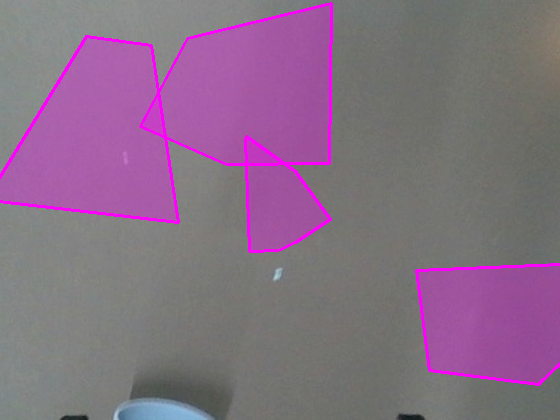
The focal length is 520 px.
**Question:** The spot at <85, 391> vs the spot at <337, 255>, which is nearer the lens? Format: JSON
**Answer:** {"estimate": "spot at <85, 391>"}

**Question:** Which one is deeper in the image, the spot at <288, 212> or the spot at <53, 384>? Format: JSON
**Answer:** {"estimate": "spot at <288, 212>"}

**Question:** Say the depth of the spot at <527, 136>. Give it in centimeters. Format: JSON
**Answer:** {"estimate_cm": 52.8}

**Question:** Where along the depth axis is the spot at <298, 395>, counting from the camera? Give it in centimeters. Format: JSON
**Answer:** {"estimate_cm": 44.4}

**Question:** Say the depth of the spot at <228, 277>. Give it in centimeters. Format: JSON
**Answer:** {"estimate_cm": 43.3}

